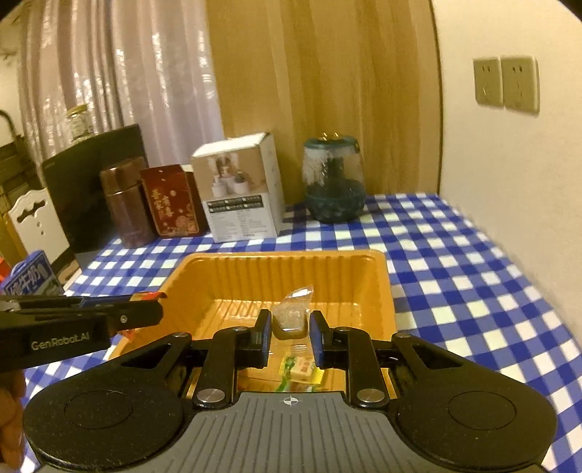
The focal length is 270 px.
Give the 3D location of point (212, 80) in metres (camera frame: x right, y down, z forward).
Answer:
(-0.409, -0.889, 1.169)

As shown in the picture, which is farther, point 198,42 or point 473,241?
point 198,42

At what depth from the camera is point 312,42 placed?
1.458 feet

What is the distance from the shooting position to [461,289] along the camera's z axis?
328 mm

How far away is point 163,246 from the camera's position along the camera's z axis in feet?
1.803

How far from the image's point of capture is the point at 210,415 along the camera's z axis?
0.049 metres

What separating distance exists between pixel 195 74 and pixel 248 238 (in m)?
1.198

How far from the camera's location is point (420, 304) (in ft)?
1.056

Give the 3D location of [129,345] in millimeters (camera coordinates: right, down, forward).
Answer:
(-171, 100, 239)

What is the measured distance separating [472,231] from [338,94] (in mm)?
394

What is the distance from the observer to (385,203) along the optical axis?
0.592m

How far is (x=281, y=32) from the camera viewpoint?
1.416 ft

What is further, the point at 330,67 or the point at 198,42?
the point at 198,42

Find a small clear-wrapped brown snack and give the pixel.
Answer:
(290, 315)

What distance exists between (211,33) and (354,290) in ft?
1.909

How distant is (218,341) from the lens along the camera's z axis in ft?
0.274

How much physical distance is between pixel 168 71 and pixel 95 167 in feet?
2.863

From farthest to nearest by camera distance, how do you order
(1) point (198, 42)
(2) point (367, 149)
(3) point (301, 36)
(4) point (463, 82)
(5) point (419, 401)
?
(1) point (198, 42), (2) point (367, 149), (3) point (301, 36), (4) point (463, 82), (5) point (419, 401)

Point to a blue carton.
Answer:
(29, 277)
